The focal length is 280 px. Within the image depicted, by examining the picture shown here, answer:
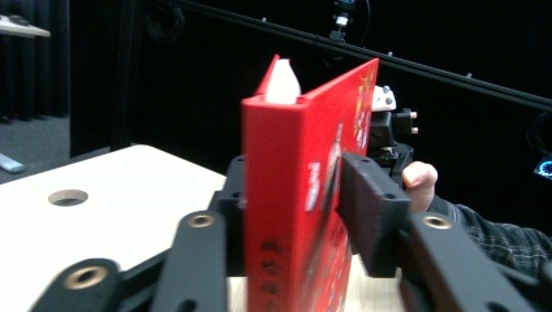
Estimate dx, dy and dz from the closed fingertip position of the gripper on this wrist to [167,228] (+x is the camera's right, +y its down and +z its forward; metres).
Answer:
(-0.170, 0.101, 0.305)

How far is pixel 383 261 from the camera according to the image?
7.5 cm

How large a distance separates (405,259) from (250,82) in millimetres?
1335

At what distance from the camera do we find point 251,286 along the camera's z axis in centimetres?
7.2

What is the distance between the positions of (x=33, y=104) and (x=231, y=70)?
162.2cm

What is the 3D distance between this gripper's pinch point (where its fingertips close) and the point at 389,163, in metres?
0.18

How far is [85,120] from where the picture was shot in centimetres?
140.0

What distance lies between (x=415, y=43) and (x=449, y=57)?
13.8 cm

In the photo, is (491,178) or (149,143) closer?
(491,178)

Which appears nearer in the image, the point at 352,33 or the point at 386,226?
the point at 386,226

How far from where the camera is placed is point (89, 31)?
4.156 feet

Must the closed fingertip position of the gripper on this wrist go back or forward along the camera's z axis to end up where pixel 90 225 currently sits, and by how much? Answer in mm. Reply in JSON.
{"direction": "forward", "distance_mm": 269}

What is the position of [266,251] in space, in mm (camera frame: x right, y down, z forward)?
(-2, 23, 68)

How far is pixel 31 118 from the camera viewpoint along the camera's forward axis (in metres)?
2.02

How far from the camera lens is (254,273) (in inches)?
2.80

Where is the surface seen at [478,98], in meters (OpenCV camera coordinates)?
(0.768, -0.217, 1.054)

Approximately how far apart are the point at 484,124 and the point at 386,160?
3.497 ft

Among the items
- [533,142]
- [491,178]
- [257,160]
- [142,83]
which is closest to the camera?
[257,160]

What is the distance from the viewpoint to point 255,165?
6.2 centimetres

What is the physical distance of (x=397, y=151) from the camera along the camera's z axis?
276 millimetres

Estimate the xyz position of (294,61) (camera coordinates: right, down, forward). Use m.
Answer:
(0.089, -0.417, 1.248)

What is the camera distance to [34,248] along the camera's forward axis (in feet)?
1.06

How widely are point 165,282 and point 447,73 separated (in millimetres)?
1232

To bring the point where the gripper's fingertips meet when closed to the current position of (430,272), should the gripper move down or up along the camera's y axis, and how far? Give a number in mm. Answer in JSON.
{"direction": "down", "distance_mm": 17}

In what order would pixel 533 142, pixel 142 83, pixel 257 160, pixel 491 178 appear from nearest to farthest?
pixel 257 160 < pixel 533 142 < pixel 491 178 < pixel 142 83

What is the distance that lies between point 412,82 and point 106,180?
1.09 m

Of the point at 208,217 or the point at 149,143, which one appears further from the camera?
the point at 149,143
